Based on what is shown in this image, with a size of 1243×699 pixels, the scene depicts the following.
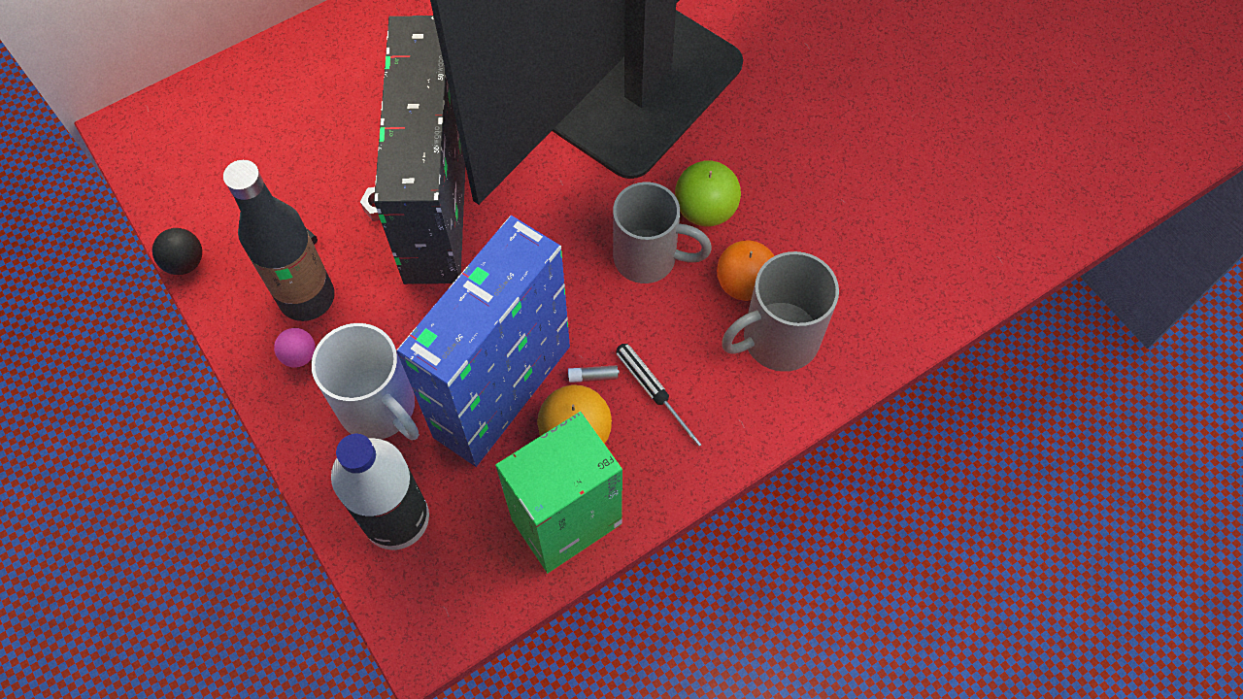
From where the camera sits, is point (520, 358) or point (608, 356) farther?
point (608, 356)

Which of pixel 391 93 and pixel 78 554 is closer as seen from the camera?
pixel 391 93

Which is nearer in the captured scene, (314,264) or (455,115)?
(455,115)

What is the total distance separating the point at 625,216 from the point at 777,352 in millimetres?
215

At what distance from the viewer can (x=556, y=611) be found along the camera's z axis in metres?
1.082

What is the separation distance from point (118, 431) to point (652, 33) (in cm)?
144.2

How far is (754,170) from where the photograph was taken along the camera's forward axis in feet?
4.204

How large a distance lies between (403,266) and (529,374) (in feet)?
0.603

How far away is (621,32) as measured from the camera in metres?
1.207

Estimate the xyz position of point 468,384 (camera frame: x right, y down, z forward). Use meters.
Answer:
(-0.131, 0.030, 0.988)

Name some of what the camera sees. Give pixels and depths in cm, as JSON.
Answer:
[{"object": "screwdriver", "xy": [649, 382], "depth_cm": 115.8}, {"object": "bottle", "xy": [279, 246], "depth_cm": 107.2}]

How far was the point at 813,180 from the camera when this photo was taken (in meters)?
1.276

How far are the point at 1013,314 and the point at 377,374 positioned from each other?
662mm

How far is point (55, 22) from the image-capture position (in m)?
1.187

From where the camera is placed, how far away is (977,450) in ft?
7.047

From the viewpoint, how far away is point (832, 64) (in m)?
1.341

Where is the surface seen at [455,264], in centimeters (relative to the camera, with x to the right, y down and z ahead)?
(-17.0, -8.7, 118.6)

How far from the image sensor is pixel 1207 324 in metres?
2.257
